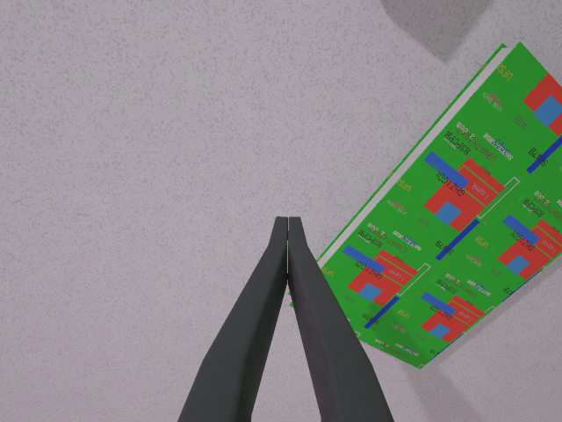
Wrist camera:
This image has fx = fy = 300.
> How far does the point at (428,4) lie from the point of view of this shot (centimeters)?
16.3 cm
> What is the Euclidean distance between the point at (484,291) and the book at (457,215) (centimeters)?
7.9 cm
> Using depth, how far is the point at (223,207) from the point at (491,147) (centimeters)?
17.5 cm
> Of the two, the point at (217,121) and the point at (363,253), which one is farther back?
The point at (363,253)
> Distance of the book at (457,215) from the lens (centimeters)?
20.5 cm
